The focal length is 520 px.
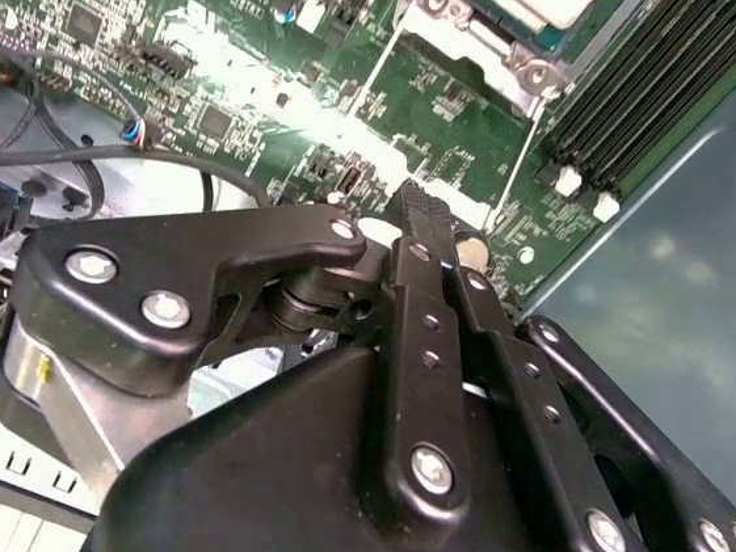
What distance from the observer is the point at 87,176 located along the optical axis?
0.700 feet

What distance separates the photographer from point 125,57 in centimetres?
20.0

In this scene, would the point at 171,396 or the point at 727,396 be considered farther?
the point at 727,396

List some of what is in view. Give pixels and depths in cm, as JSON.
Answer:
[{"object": "socket", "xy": [462, 25], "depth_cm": 18.1}]

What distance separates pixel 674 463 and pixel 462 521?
57mm

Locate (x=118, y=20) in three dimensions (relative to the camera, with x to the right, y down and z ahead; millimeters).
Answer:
(-94, -97, 193)

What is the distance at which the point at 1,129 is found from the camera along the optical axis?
21.6cm

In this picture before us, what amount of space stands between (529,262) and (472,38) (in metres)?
0.105

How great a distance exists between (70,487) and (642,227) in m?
0.256

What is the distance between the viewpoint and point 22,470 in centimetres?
21.2

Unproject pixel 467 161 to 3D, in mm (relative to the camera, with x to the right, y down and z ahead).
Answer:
(42, -48, 216)

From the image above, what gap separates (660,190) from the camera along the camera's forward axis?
20.6cm

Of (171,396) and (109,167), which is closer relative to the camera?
(171,396)

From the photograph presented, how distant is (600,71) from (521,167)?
46mm

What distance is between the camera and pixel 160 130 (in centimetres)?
21.6

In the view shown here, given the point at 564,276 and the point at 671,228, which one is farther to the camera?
the point at 564,276

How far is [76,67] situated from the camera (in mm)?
204

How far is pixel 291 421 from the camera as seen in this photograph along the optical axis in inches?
2.69
